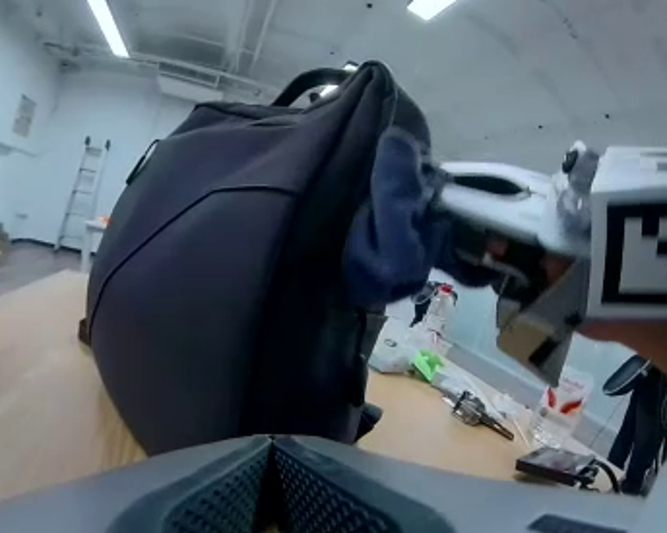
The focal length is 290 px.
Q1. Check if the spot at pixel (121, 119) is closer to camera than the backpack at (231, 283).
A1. nope

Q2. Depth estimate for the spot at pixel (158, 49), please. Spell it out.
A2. three hundred thirty-five centimetres

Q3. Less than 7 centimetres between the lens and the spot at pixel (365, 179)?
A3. nope

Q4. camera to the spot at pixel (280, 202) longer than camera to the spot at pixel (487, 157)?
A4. nope

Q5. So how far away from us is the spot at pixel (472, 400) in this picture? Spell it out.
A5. fifty-three centimetres

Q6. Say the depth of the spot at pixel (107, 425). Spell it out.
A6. twenty-one centimetres

